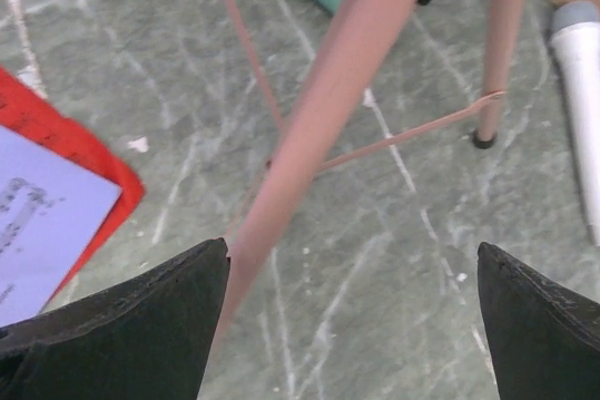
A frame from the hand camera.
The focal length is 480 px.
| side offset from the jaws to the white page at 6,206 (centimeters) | left: 21.8 |
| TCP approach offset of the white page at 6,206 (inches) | 3.8 |
